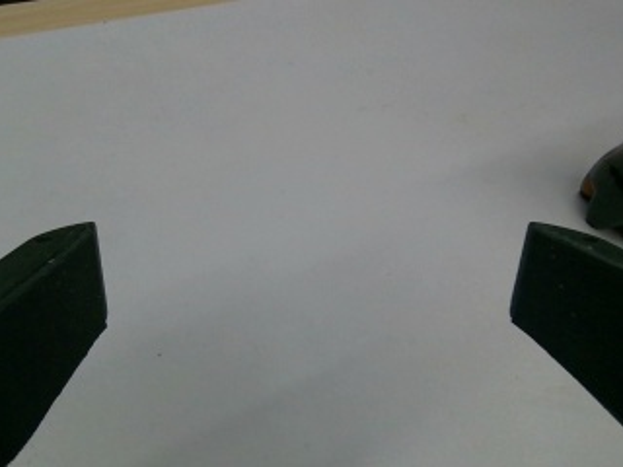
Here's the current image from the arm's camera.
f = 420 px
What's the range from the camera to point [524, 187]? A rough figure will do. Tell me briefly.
Somewhere near 11 inches.
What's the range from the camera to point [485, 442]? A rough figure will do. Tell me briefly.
Somewhere near 7 inches.
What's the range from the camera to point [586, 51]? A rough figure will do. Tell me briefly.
Somewhere near 16 inches.
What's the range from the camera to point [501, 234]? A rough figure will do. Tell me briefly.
Somewhere near 10 inches.
